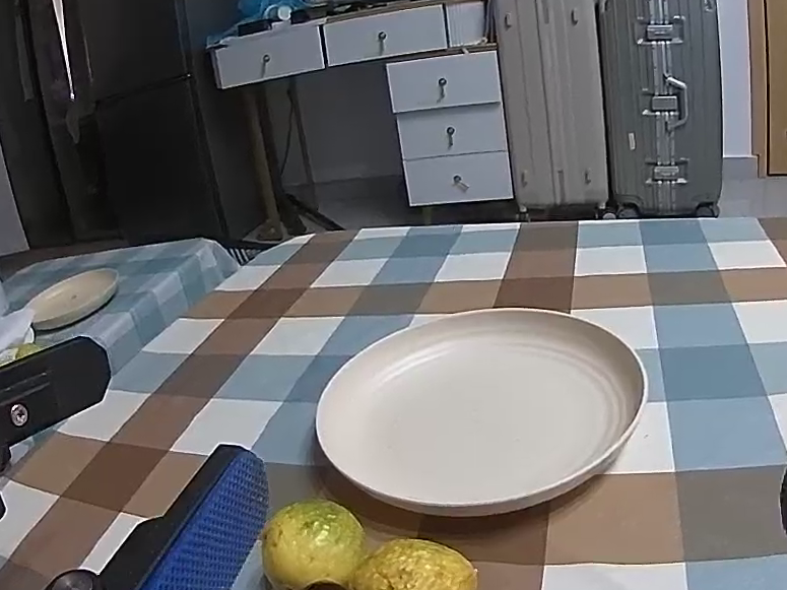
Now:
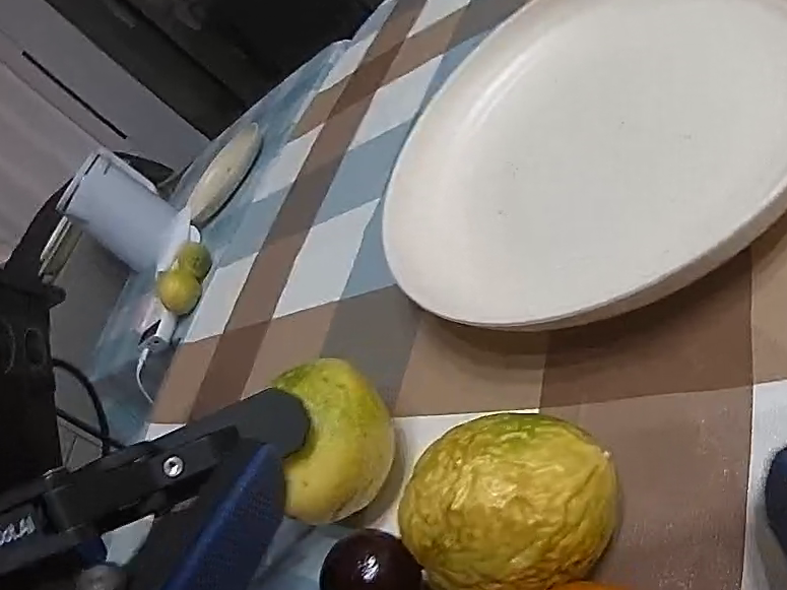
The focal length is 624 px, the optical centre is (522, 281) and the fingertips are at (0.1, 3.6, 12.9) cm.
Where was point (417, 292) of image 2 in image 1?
[343, 468]
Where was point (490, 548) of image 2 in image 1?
out of view
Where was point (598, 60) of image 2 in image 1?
[472, 373]
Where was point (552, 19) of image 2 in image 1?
[450, 335]
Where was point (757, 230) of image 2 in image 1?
[555, 494]
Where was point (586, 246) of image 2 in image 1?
[451, 477]
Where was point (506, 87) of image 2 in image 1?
[409, 365]
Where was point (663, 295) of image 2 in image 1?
[496, 512]
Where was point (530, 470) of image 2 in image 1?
[444, 563]
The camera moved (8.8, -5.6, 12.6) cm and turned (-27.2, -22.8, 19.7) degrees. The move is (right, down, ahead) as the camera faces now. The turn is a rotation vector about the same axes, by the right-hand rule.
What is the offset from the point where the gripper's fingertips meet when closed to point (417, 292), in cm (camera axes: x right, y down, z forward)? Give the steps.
Match in image 1: (343, 468)
Lens distortion: noticeable, but triangulation still works here
Without the rotation = (343, 468) rotated by (27.2, 22.8, -19.7) degrees = (617, 171)
Disparity in x = 617 - 417 = 200 px
Pixels from centre = 617 - 522 = 95 px
Depth = (focal length * move right - pixels from centre * move ahead) / disparity = (624 * 8.8 - 95 * 12.6) / 200 = (5491.2 - 1197) / 200 = 4294.2 / 200 = 21.5 cm
Right of the camera = (x - centre x) * depth / focal length = (417 - 522) * 21.5 / 624 = -3.6 cm
Down from the camera = (y - centre y) * depth / focal length = (292 - 281) * 21.5 / 624 = 0.4 cm
From the fingertips = (right, down, depth) - fingertips = (-3.6, 0.4, 21.5) - (0.1, 3.6, 12.9) = (-3.7, -3.2, 8.6) cm
Between the fingers? no
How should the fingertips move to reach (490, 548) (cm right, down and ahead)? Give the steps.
Match in image 1: out of view, so can't triangulate
Estimated depth: about 12.5 cm
Right of the camera: about -0.7 cm
Down from the camera: about 5.7 cm
From the fingertips = (right, down, depth) - fingertips = (-0.7, 5.7, 12.5) - (0.1, 3.6, 12.9) = (-0.8, 2.1, -0.4) cm
Between the fingers? no
